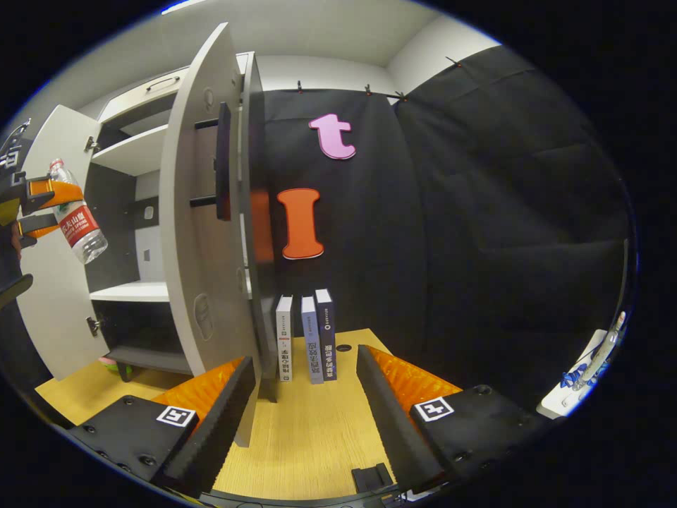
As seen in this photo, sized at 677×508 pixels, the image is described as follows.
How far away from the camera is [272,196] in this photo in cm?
78.1

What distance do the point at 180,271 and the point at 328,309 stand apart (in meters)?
0.441

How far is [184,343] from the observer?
14.7 cm

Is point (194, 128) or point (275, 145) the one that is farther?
point (275, 145)

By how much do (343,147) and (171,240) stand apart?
2.855 feet

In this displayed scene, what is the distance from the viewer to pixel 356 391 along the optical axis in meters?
0.510

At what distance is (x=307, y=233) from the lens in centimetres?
82.3

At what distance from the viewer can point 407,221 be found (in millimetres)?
897

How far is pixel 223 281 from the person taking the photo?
260 millimetres

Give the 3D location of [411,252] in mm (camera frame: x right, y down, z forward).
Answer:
(307, -9, 909)

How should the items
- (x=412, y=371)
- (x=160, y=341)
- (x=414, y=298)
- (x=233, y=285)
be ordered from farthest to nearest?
1. (x=414, y=298)
2. (x=160, y=341)
3. (x=233, y=285)
4. (x=412, y=371)

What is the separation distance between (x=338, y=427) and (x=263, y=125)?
971 millimetres

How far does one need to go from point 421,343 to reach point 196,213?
43.37 inches

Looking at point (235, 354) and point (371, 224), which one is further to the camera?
point (371, 224)

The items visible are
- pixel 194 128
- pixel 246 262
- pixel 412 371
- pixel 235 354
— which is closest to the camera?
pixel 412 371

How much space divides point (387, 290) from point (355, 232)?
299mm

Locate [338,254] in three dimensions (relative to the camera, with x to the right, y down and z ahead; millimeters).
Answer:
(-1, 2, 857)

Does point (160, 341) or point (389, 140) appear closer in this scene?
point (160, 341)

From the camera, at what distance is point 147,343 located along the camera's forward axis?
1.445ft

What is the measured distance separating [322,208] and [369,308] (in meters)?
0.493

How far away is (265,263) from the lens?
0.493 m

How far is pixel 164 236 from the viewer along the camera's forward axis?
0.139 m

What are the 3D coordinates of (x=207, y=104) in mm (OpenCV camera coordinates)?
(-150, -217, 186)
